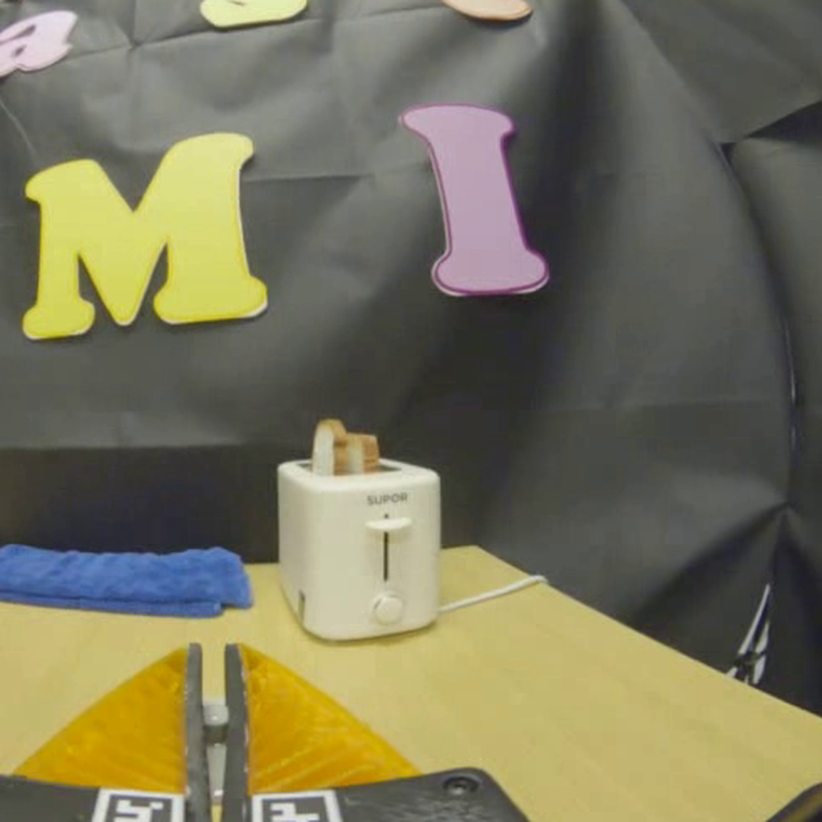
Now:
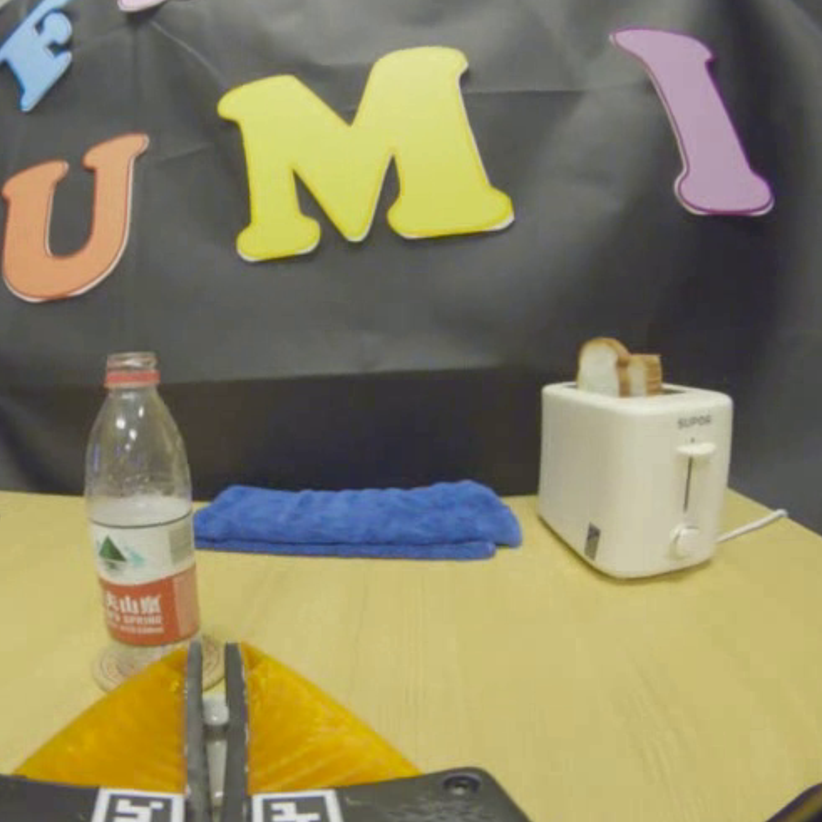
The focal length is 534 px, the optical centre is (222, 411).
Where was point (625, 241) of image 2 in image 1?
[372, 326]
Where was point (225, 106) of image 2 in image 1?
[32, 187]
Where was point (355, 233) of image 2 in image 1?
[124, 317]
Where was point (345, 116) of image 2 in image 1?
[131, 203]
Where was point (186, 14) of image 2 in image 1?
[25, 88]
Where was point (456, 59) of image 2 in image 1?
[243, 146]
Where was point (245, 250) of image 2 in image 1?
[29, 328]
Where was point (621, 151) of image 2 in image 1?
[383, 236]
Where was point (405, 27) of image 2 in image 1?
[211, 111]
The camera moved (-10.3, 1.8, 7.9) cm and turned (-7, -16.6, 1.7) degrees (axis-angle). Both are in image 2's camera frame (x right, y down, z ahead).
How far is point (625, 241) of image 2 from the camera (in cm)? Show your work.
In image 1: (372, 326)
Lens distortion: too large to triangulate
Depth by eye ≈ 45.2 cm
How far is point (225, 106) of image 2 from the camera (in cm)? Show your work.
In image 1: (32, 187)
Lens distortion: too large to triangulate
Depth by eye ≈ 69.7 cm
